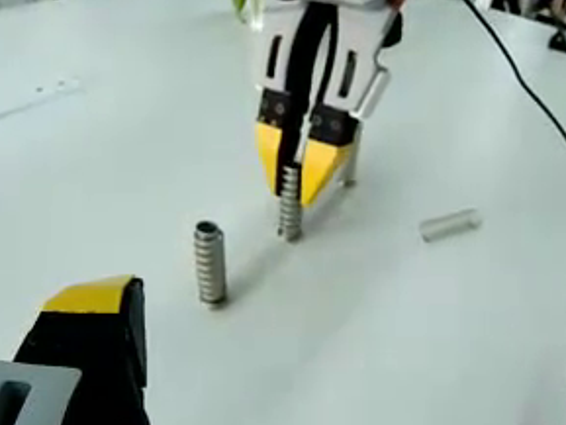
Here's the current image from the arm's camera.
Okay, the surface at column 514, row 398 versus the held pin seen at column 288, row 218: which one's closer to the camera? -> The closer one is the surface at column 514, row 398.
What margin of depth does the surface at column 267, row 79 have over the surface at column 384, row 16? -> Roughly 5.1 centimetres.
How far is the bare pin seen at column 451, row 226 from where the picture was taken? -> I'd say 30.1 centimetres.
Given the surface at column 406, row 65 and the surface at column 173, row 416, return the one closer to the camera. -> The surface at column 173, row 416 is nearer the lens.
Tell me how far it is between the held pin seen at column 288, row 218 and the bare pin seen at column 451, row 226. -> That's roughly 12.5 centimetres.
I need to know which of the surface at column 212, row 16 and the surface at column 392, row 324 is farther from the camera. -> The surface at column 212, row 16 sits farther back.
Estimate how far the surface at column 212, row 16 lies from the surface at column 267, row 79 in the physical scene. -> About 64.4 centimetres apart.
